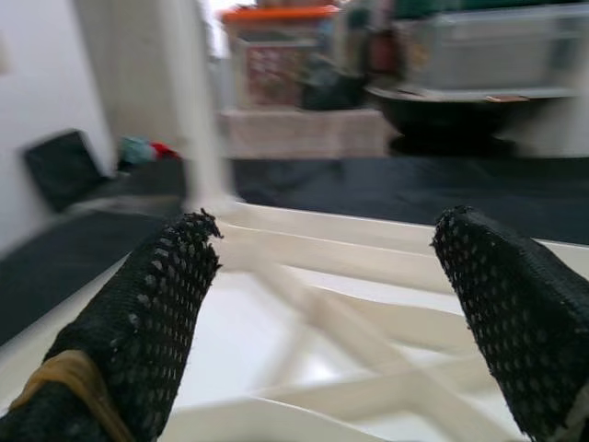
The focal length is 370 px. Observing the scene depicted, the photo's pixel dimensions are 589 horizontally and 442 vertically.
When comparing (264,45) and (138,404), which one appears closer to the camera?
(138,404)

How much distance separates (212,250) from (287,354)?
0.536 feet

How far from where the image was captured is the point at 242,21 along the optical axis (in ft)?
3.346

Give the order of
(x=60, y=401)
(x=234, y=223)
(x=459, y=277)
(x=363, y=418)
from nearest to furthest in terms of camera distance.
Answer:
1. (x=60, y=401)
2. (x=459, y=277)
3. (x=363, y=418)
4. (x=234, y=223)

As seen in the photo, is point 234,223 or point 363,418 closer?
point 363,418

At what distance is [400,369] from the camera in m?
0.209

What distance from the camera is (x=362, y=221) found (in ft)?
1.146

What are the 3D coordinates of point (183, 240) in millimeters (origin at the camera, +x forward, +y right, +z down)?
(82, -25, 5)

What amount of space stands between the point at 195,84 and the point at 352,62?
2.824 feet

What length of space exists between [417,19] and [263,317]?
2.465ft

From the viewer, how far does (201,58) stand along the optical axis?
281mm

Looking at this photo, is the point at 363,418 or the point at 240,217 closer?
the point at 363,418

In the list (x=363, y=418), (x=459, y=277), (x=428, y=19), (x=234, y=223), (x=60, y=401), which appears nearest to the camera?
(x=60, y=401)

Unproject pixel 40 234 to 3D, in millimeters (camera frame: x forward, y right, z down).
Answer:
(444, -305, 20)

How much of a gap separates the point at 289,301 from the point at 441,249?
200 millimetres

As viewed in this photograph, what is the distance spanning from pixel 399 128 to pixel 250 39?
19.67 inches

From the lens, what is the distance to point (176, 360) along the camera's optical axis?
7.3 cm

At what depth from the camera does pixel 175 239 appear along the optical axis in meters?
0.080

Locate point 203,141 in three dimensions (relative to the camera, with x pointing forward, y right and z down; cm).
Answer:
(31.6, -7.8, -6.4)

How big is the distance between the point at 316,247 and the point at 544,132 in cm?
71.9

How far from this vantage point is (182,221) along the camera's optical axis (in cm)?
8.9

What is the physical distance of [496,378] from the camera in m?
0.078

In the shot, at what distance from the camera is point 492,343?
0.076m
